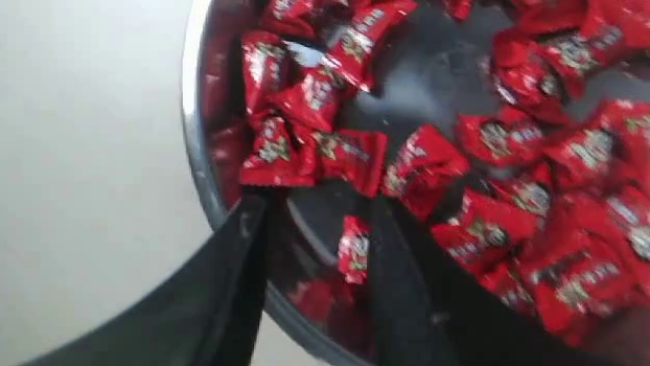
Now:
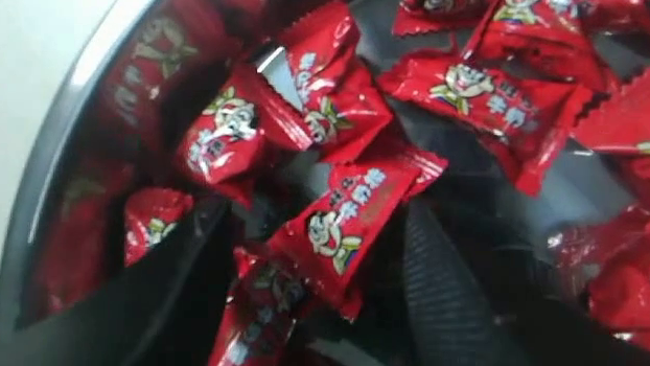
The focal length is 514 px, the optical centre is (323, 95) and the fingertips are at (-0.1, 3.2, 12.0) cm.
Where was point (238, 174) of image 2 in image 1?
[305, 13]
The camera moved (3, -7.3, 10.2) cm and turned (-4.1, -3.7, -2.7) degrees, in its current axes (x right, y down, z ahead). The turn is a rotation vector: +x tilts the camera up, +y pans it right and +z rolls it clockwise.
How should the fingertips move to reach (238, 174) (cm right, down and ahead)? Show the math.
Match in image 1: (305, 13)
Lens distortion: small
With the camera's turn undone = (305, 13) rotated by (4.1, 3.7, 2.7) degrees = (343, -25)
Shift in y = -25 − 174 = -199 px
Pixels from centre = -25 − 95 = -120 px
Depth = (focal length × move down − pixels from centre × move ahead) / shift = (514 × (-7.3) − (-120) × 10.2) / (-199) = (-3752.2 − (-1224)) / (-199) = -2528.2 / (-199) = 12.7 cm
Right of the camera = (x − centre x) × depth / focal length = (238 − 323) × 12.7 / 514 = -2.1 cm
Down from the camera = (y − centre y) × depth / focal length = (174 − 95) × 12.7 / 514 = 2.0 cm
Offset = (right, down, depth) − fingertips = (-2.1, 2.0, 12.7) − (-0.1, 3.2, 12.0) = (-2.0, -1.2, 0.7) cm
Would the fingertips close on that exact spot? maybe
